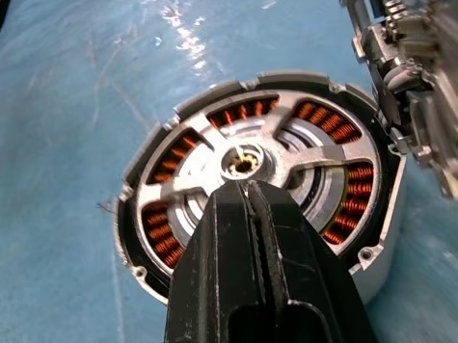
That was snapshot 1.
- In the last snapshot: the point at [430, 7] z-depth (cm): 7.5
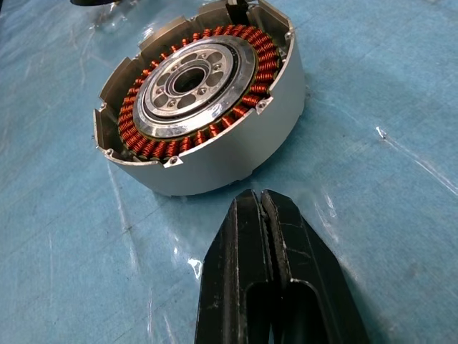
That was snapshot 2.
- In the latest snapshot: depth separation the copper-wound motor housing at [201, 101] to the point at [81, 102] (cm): 9.4
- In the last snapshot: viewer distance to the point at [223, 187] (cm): 12.3
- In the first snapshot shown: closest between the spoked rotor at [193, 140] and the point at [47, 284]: spoked rotor at [193, 140]
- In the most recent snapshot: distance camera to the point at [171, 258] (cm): 11.6
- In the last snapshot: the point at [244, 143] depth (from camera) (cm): 9.8
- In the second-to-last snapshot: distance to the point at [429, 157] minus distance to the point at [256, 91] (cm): -5.2
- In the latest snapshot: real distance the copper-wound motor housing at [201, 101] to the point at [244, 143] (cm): 3.0
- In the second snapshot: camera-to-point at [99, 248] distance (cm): 13.4
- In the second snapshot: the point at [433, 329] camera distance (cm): 7.5
